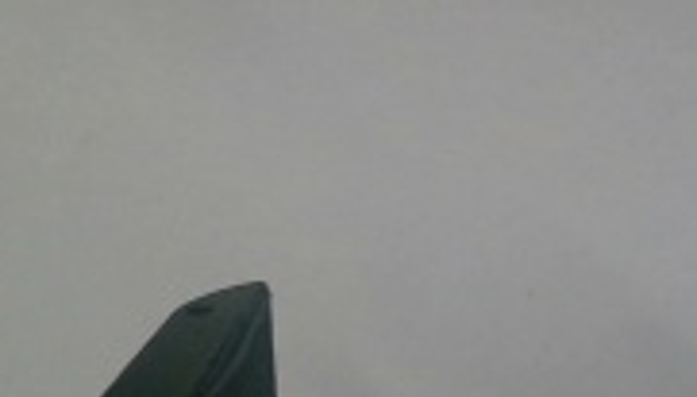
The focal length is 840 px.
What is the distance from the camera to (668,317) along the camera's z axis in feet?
0.528

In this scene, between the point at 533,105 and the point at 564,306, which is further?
the point at 533,105

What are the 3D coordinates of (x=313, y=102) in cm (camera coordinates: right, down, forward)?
(-0.8, -2.4, 22.3)

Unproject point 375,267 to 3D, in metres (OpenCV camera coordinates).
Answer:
(0.006, 0.015, 0.181)

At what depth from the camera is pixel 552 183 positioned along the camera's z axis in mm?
191

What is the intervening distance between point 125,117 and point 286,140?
1.77 inches

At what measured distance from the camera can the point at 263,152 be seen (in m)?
0.212

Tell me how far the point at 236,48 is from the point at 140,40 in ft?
0.094

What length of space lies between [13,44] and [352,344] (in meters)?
0.150

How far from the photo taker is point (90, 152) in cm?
21.9

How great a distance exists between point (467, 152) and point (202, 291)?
0.070 m

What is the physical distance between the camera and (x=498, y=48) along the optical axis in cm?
23.0

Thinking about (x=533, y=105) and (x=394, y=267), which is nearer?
(x=394, y=267)

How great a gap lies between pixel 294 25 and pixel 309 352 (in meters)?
0.113

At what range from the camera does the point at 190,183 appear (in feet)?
0.678

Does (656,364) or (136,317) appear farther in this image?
(136,317)

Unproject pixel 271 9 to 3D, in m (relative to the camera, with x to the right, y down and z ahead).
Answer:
(-0.021, -0.054, 0.255)

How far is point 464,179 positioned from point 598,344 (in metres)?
0.055

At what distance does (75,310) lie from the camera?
0.183 metres

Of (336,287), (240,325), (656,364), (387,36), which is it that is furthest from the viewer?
(387,36)

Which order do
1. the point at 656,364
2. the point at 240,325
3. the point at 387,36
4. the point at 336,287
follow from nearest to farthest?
the point at 240,325, the point at 656,364, the point at 336,287, the point at 387,36

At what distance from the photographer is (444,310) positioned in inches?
6.70

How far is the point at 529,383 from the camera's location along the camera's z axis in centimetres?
15.5
